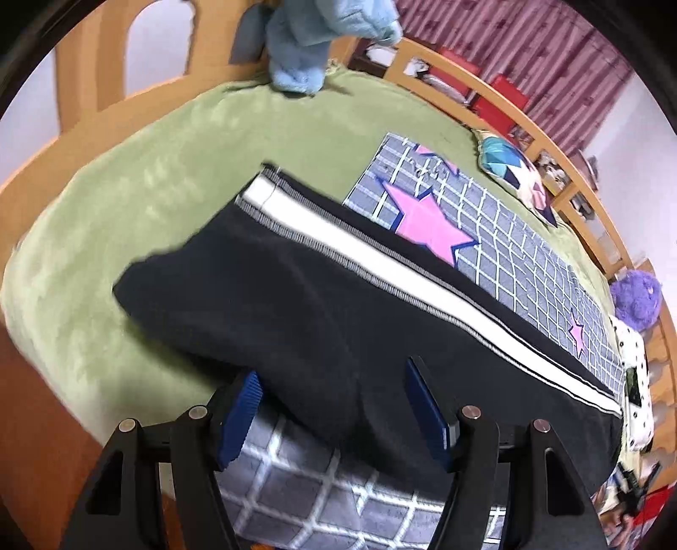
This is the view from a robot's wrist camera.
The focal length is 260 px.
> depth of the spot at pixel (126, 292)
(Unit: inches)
Somewhere near 5 inches.
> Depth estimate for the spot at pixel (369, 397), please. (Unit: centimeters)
It's about 17 centimeters away.
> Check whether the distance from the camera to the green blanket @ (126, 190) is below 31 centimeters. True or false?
True.
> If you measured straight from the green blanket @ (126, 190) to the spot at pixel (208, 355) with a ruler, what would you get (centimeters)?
They're about 21 centimeters apart.
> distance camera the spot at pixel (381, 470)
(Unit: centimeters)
Roughly 15 centimeters from the viewpoint.
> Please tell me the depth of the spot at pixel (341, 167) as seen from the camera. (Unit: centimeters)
34 centimeters.
